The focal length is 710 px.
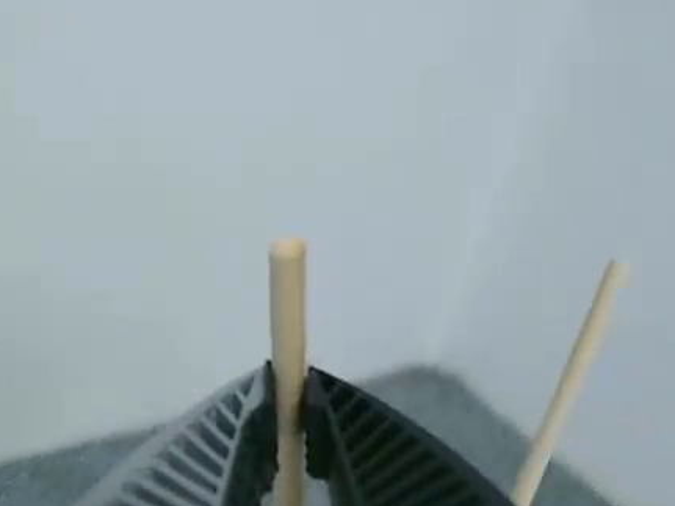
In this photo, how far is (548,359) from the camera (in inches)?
29.15

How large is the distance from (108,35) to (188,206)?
0.447ft

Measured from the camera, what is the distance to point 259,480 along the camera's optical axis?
11.4 cm

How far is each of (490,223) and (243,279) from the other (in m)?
0.314

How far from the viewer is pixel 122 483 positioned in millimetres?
94

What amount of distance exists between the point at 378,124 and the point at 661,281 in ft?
0.996

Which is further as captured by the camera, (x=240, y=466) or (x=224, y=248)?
(x=224, y=248)

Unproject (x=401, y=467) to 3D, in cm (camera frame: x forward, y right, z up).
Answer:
(10.0, 0.9, -3.1)

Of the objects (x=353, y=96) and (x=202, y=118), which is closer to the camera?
(x=202, y=118)

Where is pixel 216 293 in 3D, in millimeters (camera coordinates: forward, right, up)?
(574, -98, -33)

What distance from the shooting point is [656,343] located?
66.7cm

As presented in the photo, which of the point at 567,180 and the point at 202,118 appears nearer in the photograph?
the point at 202,118

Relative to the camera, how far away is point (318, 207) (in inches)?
23.84

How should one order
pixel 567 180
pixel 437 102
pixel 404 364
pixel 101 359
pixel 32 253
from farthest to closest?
1. pixel 404 364
2. pixel 567 180
3. pixel 437 102
4. pixel 101 359
5. pixel 32 253

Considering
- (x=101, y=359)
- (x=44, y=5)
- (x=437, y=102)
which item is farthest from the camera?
(x=437, y=102)

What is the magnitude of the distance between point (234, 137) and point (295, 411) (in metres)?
0.407

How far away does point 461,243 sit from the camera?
30.21 inches

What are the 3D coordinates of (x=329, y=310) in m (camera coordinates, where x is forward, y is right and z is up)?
(0.678, -0.008, -0.056)

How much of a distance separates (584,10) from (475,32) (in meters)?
0.131

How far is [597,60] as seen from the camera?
680mm

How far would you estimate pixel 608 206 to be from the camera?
0.685m

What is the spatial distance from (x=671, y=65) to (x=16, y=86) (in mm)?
539

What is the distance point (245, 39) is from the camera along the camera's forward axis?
1.598ft
